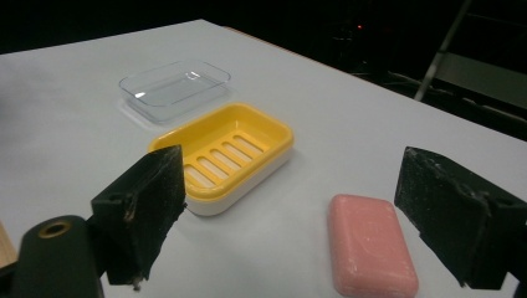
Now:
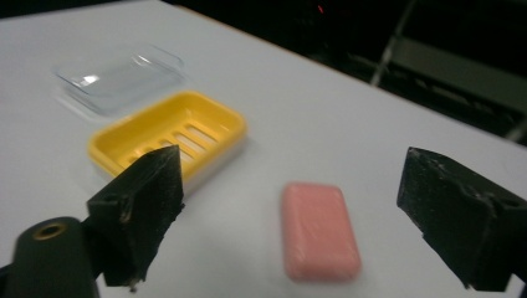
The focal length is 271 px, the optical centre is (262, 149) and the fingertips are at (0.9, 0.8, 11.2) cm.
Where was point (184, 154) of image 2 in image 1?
[233, 163]
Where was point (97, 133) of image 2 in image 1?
[152, 141]
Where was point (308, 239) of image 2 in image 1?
[359, 252]
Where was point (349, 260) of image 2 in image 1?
[405, 277]
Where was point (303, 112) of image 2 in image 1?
[348, 126]
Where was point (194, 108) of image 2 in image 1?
[242, 119]
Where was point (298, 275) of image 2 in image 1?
[350, 290]
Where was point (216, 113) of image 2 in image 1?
[264, 124]
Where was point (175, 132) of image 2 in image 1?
[224, 142]
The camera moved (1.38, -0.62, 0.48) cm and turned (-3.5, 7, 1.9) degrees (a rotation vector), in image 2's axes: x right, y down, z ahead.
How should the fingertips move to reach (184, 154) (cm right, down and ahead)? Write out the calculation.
Match in image 1: (233, 163)
Lens distortion: small
Without the rotation = (233, 163) rotated by (3.5, -7, -1.9) degrees = (199, 148)
Shift in x = 199 − 184 = 15 px
Pixels from centre = 199 − 262 = -63 px
Depth = (focal length × move right − pixels from centre × move ahead) / shift = (271 × 1.38 − (-63) × 0.48) / 15 = (373.98 − (-30.24)) / 15 = 404.22 / 15 = 26.9 cm
Right of the camera = (x − centre x) × depth / focal length = (184 − 262) × 26.9 / 271 = -7.7 cm
Down from the camera = (y − centre y) × depth / focal length = (154 − 149) × 26.9 / 271 = 0.5 cm
From the fingertips = (right, down, depth) − fingertips = (-7.7, 0.5, 26.9) − (0.9, 0.8, 11.2) = (-8.6, -0.3, 15.7) cm
Between the fingers? no
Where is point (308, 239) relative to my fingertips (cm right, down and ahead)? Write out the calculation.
Match in image 1: (359, 252)
Lens distortion: small, but there's too little parallax to triangulate reliably
Estimated depth ≈ 19.4 cm
Right of the camera = (x − centre x) × depth / focal length = (308 − 262) × 19.4 / 271 = 3.3 cm
Down from the camera = (y − centre y) × depth / focal length = (239 − 149) × 19.4 / 271 = 6.4 cm
From the fingertips = (right, down, depth) − fingertips = (3.3, 6.4, 19.4) − (0.9, 0.8, 11.2) = (2.4, 5.6, 8.2) cm
Between the fingers? no
